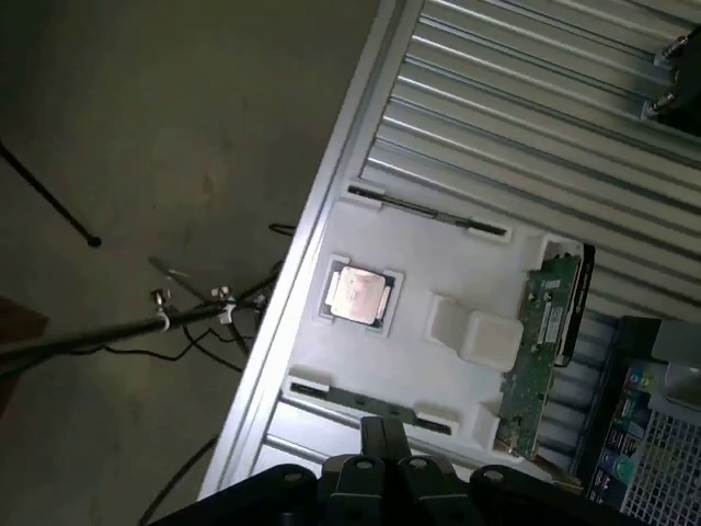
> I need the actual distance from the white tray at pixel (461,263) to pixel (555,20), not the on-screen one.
24.1cm.
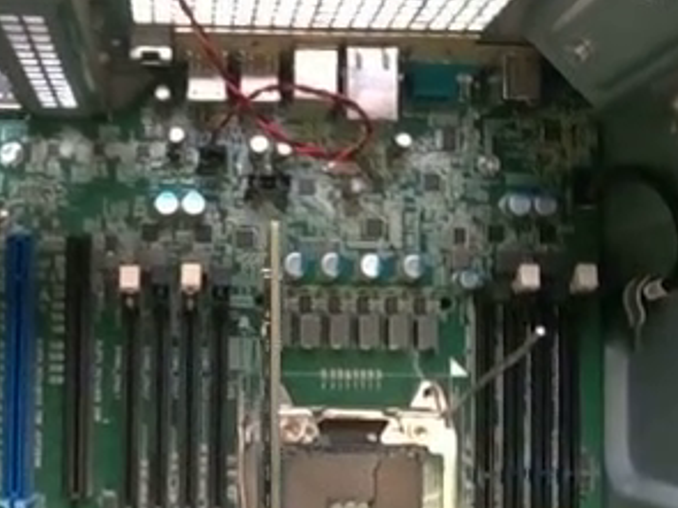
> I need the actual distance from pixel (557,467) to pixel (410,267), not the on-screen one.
8.9cm.
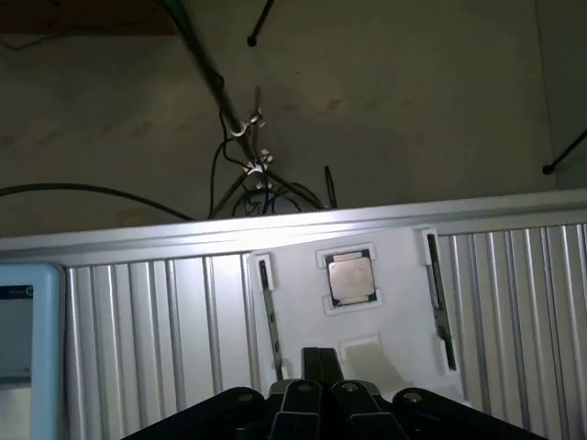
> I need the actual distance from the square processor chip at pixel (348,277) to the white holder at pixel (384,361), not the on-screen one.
8.5cm.
